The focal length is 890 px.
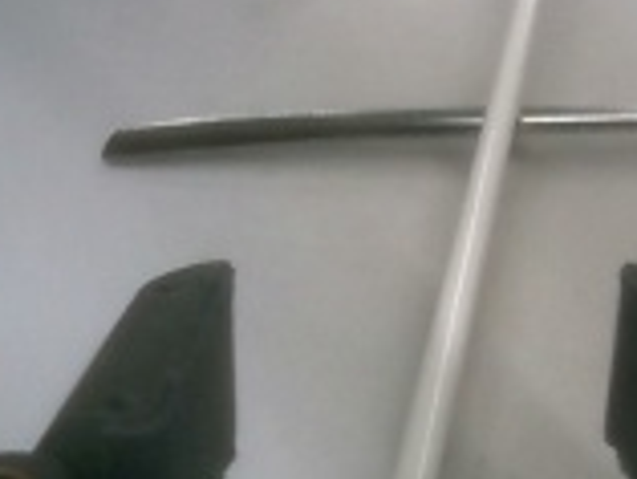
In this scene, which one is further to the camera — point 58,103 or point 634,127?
point 58,103

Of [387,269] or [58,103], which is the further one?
[58,103]

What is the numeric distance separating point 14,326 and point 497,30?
0.392ft

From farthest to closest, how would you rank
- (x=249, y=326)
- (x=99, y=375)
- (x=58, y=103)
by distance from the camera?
(x=58, y=103), (x=249, y=326), (x=99, y=375)

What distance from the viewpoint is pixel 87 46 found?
21.4cm

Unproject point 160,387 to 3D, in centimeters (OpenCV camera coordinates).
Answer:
(-1.4, 1.3, 7.7)

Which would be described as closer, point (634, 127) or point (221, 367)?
point (221, 367)

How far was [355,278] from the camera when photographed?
169 mm

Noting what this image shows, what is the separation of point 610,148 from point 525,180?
18 millimetres

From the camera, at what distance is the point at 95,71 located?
0.21 m

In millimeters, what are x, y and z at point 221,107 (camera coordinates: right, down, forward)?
(-21, -29, 197)

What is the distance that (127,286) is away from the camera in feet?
0.58

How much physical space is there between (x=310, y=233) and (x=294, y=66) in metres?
0.04

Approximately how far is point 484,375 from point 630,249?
0.04 meters

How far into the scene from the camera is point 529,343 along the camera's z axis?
0.16 m

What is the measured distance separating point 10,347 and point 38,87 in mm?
67

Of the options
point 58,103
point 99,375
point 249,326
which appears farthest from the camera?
point 58,103

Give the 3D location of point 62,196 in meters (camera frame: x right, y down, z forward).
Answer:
(-0.055, -0.009, 0.192)

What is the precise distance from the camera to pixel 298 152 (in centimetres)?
18.6

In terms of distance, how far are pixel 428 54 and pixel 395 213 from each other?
41 millimetres

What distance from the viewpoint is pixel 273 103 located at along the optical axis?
19.5 cm

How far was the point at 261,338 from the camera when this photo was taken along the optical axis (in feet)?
0.54

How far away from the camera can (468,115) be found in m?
0.18
